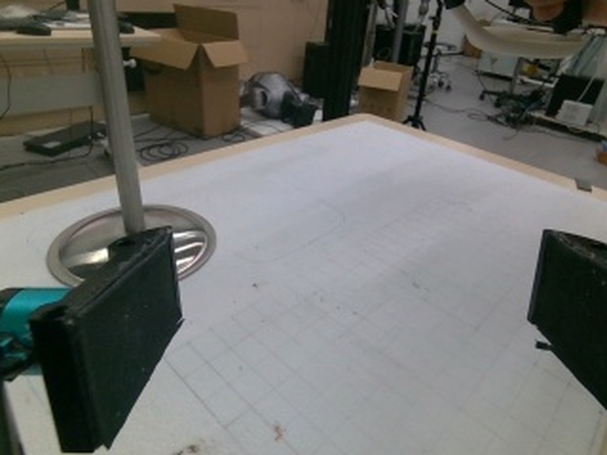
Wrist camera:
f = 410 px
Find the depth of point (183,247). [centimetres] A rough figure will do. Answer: 40 centimetres.
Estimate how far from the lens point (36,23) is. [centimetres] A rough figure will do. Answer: 145 centimetres.
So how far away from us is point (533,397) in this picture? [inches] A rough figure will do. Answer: 11 inches.
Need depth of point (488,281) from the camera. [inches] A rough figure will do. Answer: 15 inches.
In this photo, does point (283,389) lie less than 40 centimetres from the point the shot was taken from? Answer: Yep.
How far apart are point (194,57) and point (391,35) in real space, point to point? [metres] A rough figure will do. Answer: 1.96 metres.
